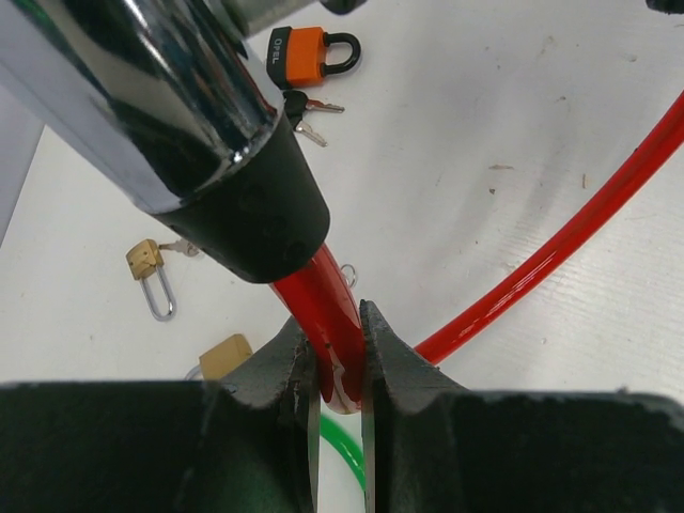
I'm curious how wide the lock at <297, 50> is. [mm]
about 43 millimetres

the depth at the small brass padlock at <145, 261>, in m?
about 0.367 metres

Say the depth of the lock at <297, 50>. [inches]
about 12.6 inches

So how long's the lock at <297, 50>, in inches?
about 2.8 inches

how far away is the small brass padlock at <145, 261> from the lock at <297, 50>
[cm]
about 21.8 centimetres

